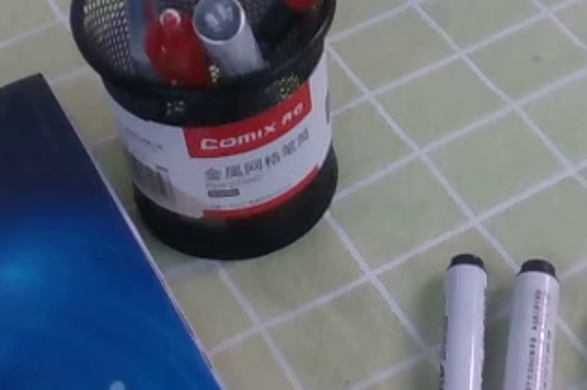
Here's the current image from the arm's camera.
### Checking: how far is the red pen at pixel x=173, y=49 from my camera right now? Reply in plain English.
14.0 inches or so.

